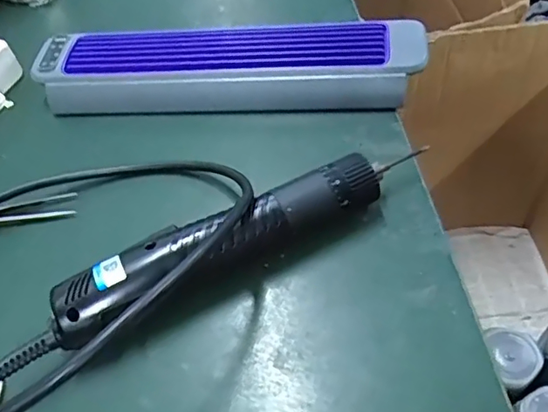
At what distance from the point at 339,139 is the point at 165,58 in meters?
0.147

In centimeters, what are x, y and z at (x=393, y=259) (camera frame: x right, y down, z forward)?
(7.1, 3.2, 31.8)

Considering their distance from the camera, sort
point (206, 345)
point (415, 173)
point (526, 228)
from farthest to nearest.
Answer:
point (526, 228)
point (415, 173)
point (206, 345)

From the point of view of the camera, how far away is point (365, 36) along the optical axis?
1.284 ft

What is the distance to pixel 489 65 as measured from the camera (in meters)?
0.825

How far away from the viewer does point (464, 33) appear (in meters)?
0.769

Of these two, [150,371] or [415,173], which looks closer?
[150,371]

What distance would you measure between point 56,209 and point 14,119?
11.7 cm

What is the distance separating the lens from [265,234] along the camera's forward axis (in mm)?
304

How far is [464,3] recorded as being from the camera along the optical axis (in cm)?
110.6

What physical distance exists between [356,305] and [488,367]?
0.074 m

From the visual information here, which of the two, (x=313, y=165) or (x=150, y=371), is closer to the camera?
(x=150, y=371)

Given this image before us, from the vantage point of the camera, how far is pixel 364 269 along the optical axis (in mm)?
314

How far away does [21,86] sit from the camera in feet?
1.480

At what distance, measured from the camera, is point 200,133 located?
407mm

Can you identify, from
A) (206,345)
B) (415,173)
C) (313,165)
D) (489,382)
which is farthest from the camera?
(313,165)

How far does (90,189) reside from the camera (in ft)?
1.205

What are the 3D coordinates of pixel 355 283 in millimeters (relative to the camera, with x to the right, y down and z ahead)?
(47, 45, 310)

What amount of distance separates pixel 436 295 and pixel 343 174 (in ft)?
0.285

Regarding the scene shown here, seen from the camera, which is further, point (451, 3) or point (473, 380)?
point (451, 3)

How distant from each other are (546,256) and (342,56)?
0.862m

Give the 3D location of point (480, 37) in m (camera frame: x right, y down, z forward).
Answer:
(0.300, -0.244, 0.778)

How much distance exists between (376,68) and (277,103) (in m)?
0.075
